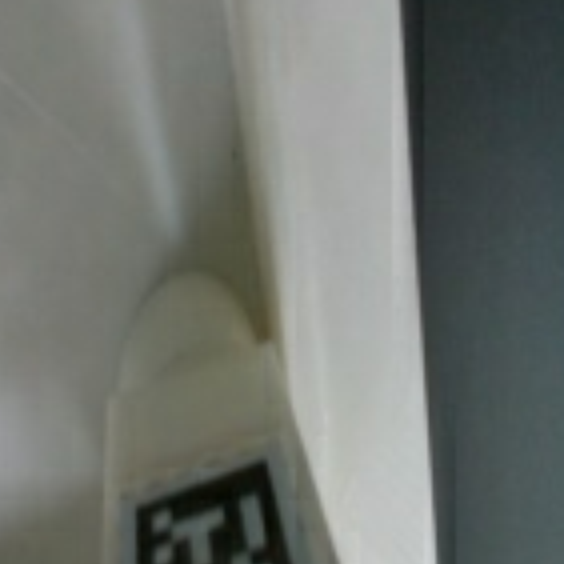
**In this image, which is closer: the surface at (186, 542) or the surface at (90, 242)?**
the surface at (186, 542)

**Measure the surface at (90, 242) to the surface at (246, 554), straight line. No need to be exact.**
6 cm

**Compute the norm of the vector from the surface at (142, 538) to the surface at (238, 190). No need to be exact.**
6 cm

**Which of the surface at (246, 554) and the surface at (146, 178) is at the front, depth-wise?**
the surface at (246, 554)

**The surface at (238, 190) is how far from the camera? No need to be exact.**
14 cm

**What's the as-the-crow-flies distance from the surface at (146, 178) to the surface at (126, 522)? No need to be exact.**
5 cm

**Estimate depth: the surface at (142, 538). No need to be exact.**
9 cm

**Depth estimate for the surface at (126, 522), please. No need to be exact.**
9 cm

